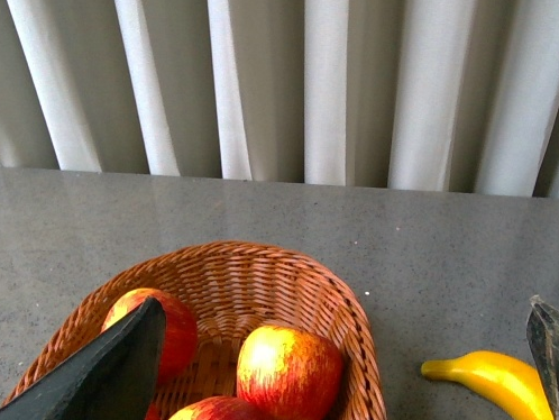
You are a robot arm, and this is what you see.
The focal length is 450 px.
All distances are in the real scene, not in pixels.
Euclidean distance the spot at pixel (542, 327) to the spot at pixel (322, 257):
17.4 inches
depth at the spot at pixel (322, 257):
20.9 inches
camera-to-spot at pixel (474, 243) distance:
21.5 inches
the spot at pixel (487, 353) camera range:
14.2 inches
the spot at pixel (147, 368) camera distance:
3.6 inches
